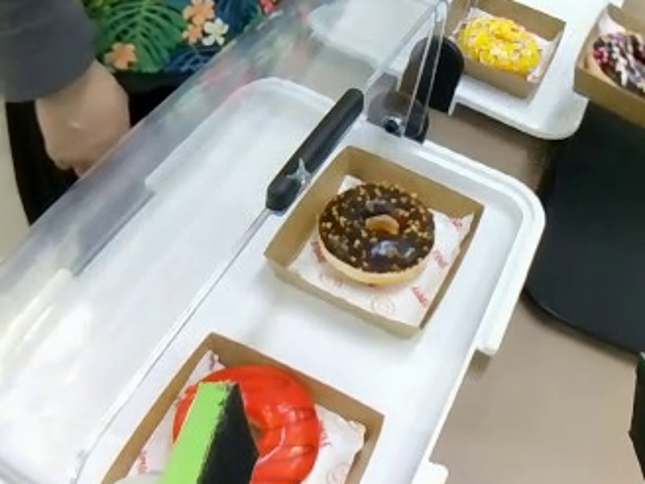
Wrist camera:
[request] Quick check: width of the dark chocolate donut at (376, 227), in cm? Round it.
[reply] About 9cm.
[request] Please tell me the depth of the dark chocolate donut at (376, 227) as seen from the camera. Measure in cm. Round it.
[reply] About 56cm.
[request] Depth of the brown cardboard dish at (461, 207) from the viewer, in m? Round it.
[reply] About 0.60m.
